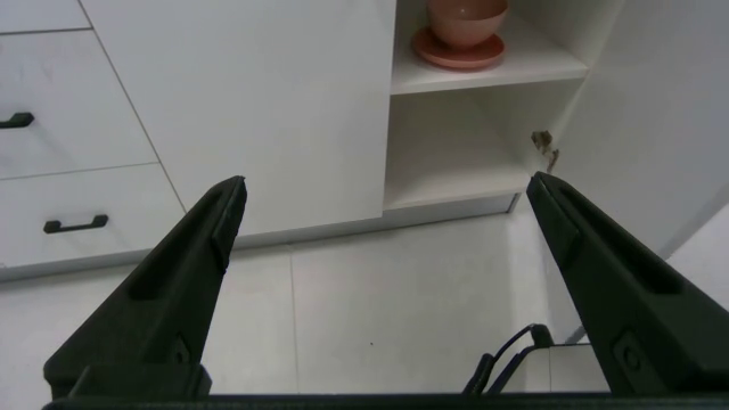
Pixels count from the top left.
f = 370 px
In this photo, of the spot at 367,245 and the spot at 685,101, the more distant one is the spot at 367,245.
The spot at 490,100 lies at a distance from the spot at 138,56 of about 81cm.
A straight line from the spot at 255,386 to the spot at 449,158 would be 67cm long.
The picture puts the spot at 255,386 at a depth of 70cm.
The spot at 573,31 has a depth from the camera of 71cm.
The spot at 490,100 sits 99cm from the camera.
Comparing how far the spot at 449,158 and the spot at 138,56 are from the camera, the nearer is the spot at 138,56.
